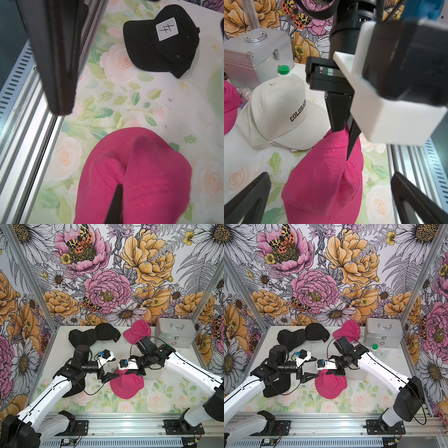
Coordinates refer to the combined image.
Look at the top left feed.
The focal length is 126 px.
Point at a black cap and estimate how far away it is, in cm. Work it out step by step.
Position in the image: (164, 38)
Edges: (130, 58), (199, 31)
Size in the image = √((199 − 130)² + (58 − 31)²) = 74 px
True size ≈ 19.8 cm
Distance from the camera = focal length × true size ÷ size in the image = 126 × 19.8 ÷ 74 = 33.7 cm
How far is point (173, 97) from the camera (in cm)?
34.0
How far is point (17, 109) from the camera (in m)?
0.289
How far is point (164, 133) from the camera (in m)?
0.314
